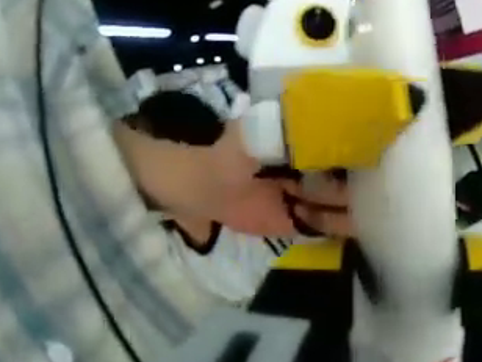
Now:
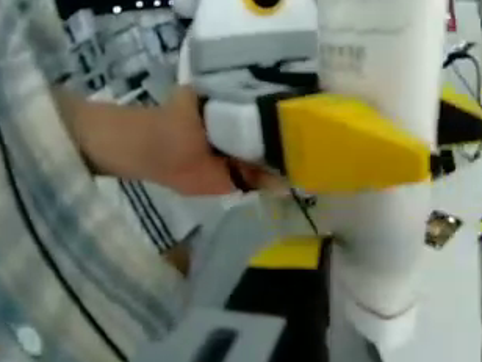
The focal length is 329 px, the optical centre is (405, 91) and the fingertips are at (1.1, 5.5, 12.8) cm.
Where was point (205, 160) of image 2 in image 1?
[258, 190]
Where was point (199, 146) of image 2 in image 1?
[249, 172]
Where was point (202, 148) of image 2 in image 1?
[251, 172]
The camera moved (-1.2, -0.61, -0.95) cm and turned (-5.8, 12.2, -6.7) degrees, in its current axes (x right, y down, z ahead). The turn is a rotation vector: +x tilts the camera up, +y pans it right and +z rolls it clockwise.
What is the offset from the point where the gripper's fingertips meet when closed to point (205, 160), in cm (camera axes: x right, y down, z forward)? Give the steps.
Same point in image 1: (258, 190)
Lens distortion: too large to triangulate
Depth ≈ 17.6 cm
Right of the camera ≈ -12.6 cm
Down from the camera ≈ 4.3 cm
Offset = (right, down, depth) - fingertips = (-12.6, 4.3, 17.6) - (1.1, 5.5, 12.8) = (-13.7, -1.2, 4.8) cm
Between the fingers? no
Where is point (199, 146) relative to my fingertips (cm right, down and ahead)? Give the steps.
Same point in image 1: (249, 172)
Lens distortion: too large to triangulate
Depth ≈ 16.8 cm
Right of the camera ≈ -12.4 cm
Down from the camera ≈ 3.3 cm
Offset = (right, down, depth) - fingertips = (-12.4, 3.3, 16.8) - (1.1, 5.5, 12.8) = (-13.5, -2.2, 4.0) cm
Between the fingers? no
